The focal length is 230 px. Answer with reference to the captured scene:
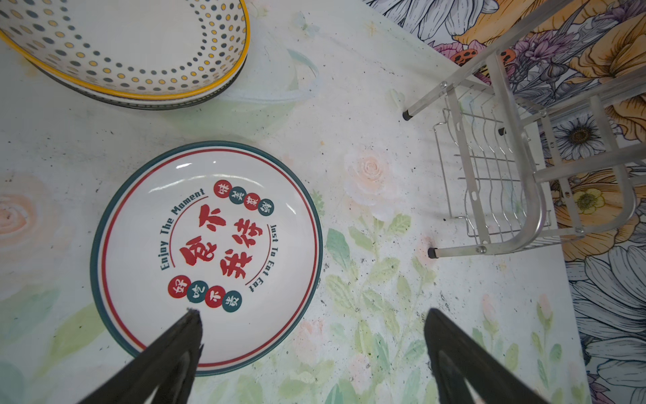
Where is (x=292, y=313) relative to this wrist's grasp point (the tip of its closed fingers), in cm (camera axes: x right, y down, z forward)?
(-2.2, 6.1, 13.5)

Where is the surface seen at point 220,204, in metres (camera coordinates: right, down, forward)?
(-0.098, 0.010, 0.237)

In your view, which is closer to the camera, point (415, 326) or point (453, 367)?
point (453, 367)

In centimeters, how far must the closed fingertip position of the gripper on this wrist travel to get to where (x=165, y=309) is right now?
17.2

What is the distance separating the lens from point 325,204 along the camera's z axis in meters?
0.30

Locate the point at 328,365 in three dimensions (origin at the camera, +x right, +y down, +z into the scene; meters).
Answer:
(0.016, 0.183, 0.260)

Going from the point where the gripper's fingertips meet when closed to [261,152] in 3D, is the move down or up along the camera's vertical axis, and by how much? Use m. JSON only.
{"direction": "up", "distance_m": 0.094}

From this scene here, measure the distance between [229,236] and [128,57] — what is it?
18.7cm

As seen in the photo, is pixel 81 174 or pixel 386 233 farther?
pixel 386 233

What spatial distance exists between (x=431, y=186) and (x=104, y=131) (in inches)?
17.68

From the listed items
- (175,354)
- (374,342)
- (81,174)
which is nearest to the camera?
(175,354)

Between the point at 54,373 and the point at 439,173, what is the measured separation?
52.1 cm

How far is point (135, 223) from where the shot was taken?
198 mm

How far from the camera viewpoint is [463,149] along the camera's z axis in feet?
1.06

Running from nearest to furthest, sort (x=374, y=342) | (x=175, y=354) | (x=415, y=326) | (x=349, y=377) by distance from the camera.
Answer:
(x=175, y=354) < (x=349, y=377) < (x=374, y=342) < (x=415, y=326)

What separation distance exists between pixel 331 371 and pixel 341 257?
119 mm

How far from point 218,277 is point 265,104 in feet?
0.68

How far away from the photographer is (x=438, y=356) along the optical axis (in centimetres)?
8.6

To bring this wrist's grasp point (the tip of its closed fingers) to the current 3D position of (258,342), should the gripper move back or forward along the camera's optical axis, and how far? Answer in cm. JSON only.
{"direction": "forward", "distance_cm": 11.8}

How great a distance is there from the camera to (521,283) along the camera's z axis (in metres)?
0.45

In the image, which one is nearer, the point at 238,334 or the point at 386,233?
the point at 238,334

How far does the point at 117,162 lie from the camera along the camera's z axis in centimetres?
22.0

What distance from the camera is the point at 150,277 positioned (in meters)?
0.20

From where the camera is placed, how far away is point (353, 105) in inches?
14.41

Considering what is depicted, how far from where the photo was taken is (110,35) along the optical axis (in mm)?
217

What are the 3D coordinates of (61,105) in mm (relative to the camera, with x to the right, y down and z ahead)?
(-238, -78, 213)

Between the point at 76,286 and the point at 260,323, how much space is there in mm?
156
